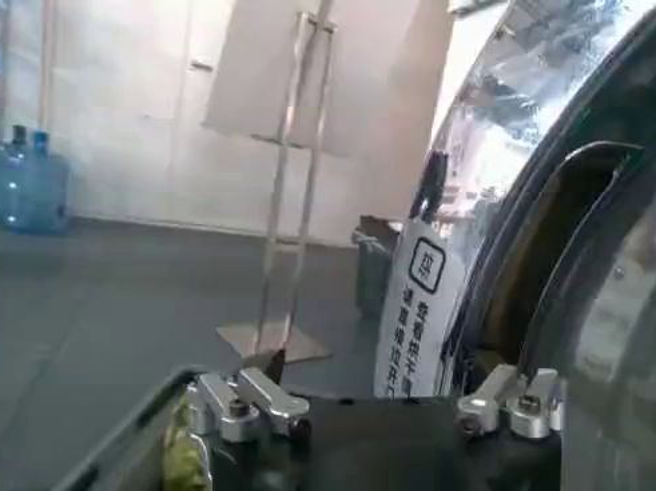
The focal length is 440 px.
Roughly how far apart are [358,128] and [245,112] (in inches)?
15.60

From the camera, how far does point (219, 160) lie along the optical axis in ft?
10.06

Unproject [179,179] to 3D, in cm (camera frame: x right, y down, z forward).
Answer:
(-99.0, -44.1, 302.5)

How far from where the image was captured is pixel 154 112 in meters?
2.89

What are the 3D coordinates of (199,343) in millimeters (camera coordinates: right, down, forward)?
(-420, 323, 1469)

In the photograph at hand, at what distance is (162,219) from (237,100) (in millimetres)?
1991

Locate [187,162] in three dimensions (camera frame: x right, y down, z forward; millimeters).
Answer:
(-934, -555, 3015)

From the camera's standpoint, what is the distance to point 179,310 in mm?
1712

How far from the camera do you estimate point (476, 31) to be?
1.76 metres

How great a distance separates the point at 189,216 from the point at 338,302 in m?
1.47

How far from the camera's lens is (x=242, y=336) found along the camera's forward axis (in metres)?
1.55

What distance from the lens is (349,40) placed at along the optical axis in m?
1.36

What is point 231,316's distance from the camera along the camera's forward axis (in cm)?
174.2

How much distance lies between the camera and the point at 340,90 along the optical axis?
1.41 meters

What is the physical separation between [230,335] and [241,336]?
0.121 feet

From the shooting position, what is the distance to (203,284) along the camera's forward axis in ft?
6.76

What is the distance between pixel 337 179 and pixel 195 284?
1.53 meters
